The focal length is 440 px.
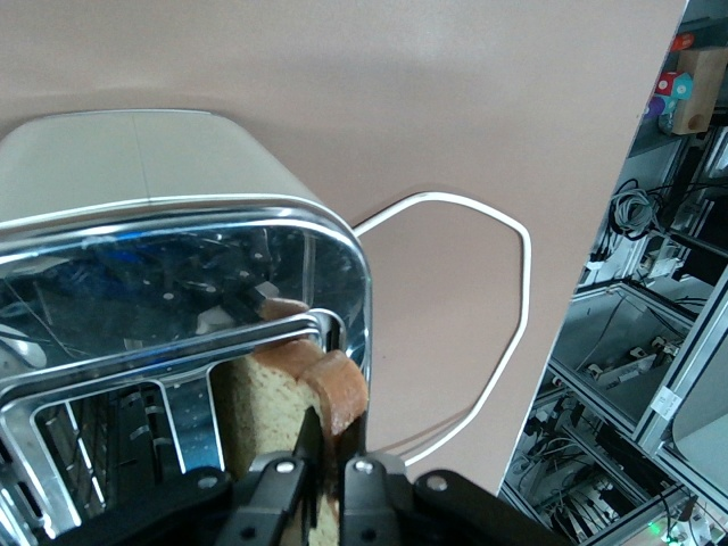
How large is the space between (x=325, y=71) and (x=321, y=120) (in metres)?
0.03

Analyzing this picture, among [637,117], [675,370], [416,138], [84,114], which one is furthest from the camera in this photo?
[675,370]

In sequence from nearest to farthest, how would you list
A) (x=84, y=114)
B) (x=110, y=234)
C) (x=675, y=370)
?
1. (x=110, y=234)
2. (x=84, y=114)
3. (x=675, y=370)

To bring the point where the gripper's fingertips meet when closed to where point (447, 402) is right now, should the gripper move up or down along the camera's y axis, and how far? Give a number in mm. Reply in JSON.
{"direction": "down", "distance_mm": 105}

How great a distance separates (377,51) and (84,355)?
0.904 ft

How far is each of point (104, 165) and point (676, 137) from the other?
1.95 m

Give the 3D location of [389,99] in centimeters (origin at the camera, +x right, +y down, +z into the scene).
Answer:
(1.7, -13.4, 33.6)

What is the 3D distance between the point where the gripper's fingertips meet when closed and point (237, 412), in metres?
0.04

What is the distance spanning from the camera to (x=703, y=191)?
186.5 centimetres

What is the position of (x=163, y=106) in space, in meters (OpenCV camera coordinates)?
(-0.126, -0.104, 0.270)

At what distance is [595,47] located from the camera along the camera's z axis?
401 mm

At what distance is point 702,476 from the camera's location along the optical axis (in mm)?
1149

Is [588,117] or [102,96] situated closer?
[102,96]

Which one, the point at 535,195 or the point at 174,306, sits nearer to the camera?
the point at 174,306

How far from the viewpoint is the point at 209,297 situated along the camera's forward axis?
0.14 m

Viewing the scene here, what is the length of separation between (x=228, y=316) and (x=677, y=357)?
1.23 m

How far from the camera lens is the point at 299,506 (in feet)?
0.35

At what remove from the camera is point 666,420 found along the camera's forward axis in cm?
111.2

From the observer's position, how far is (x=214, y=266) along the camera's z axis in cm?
13.8

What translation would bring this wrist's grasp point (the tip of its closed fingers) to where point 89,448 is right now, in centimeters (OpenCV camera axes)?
(-9.4, 0.6, 0.0)

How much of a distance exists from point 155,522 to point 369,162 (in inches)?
11.79

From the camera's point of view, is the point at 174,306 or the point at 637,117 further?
the point at 637,117

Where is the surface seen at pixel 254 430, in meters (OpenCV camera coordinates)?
(-0.043, 0.060, 0.168)

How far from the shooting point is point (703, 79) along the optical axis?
1.39 meters

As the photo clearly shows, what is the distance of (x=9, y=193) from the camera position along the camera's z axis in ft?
0.44

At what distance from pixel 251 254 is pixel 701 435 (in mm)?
1562

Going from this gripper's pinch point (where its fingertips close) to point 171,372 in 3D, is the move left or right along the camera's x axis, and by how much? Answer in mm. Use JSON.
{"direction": "left", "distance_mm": 55}
